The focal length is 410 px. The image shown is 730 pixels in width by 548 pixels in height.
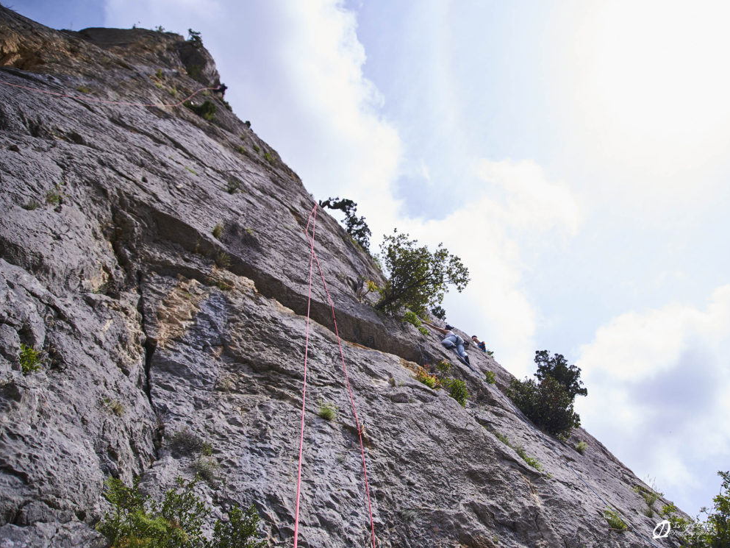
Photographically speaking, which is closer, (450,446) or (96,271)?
(96,271)

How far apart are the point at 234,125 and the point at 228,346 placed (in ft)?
36.2

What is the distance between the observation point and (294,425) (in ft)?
18.6

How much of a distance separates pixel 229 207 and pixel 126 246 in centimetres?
306

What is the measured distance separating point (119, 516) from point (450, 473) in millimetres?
4960

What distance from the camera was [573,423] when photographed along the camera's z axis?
1306 cm

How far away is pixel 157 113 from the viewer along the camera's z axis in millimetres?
10383

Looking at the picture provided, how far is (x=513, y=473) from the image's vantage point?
741cm

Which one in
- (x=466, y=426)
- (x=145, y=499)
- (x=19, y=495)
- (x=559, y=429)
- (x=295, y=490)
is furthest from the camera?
(x=559, y=429)

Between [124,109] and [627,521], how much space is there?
1384cm

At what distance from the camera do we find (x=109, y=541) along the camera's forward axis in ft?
10.7

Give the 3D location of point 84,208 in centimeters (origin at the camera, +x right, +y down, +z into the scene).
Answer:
(-405, -95, 588)

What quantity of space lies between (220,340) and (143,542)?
3.22 metres

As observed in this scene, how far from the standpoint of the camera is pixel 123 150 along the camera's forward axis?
774 centimetres

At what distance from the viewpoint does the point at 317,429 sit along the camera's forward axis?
19.3ft

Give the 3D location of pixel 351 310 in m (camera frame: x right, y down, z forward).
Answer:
(-0.32, 0.87, 9.70)

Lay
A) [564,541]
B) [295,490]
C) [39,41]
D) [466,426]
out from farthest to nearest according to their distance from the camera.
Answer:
[39,41], [466,426], [564,541], [295,490]

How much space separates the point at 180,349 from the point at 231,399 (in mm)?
998

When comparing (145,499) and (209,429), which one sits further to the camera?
(209,429)

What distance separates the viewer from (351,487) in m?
5.41

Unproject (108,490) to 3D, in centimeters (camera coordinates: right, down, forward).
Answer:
(-229, 194, 364)

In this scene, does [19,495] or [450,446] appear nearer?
[19,495]

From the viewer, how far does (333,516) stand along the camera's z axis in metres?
4.86
